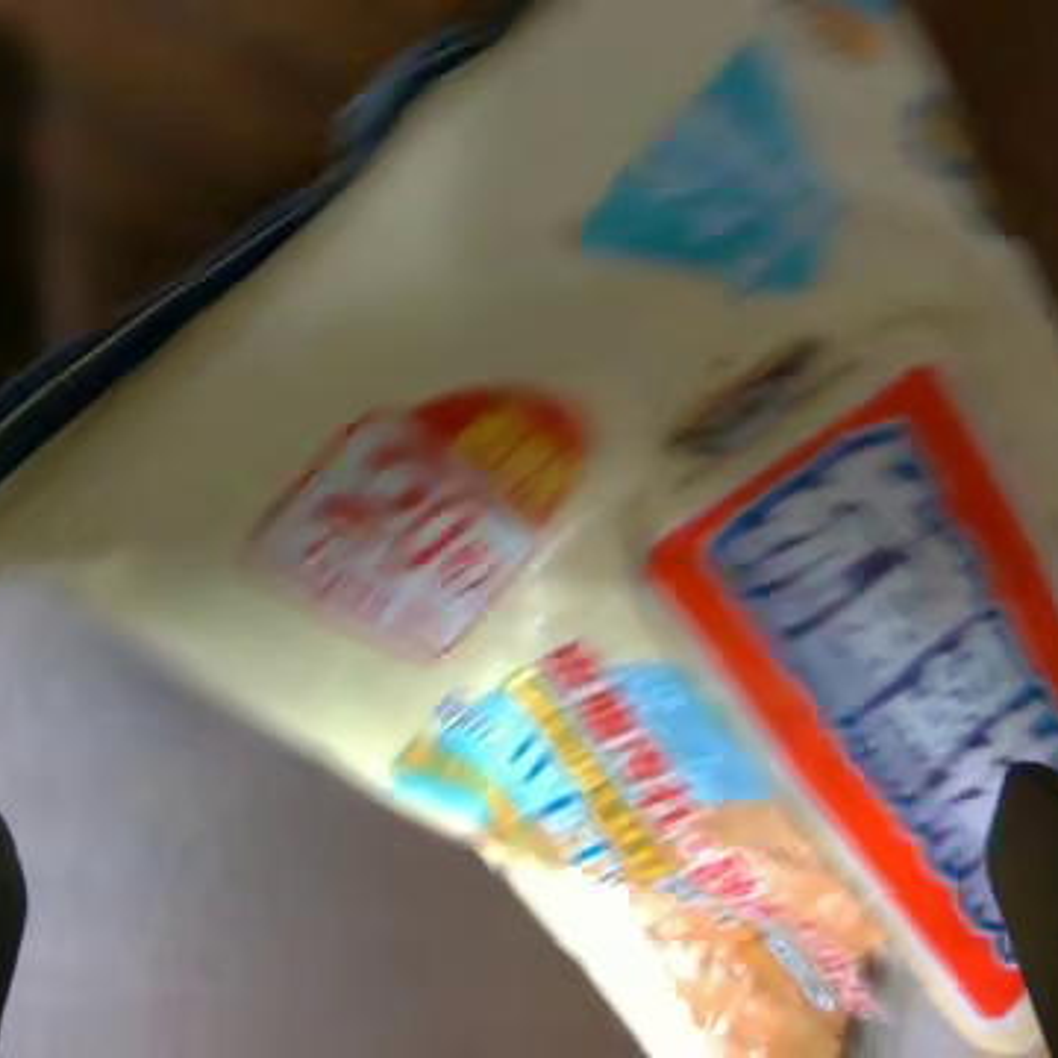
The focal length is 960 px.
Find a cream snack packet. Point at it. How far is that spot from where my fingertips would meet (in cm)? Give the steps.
Where the fingertips would meet: pixel (477, 875), depth ≈ 9.5 cm
Cream snack packet: pixel (601, 498), depth ≈ 11.4 cm
Ahead = object depth - fingertip depth = 11.4 - 9.5 = 1.9 cm
Right of the fingertips ≈ 1.5 cm
Down from the fingertips ≈ -3.8 cm
Distance = √(ahead² + right² + down²) = √(1.9² + 1.5² + (-3.8)²) = 4.5 cm
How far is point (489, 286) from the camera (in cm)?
9.8
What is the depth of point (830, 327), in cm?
11.0
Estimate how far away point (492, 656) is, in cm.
12.5
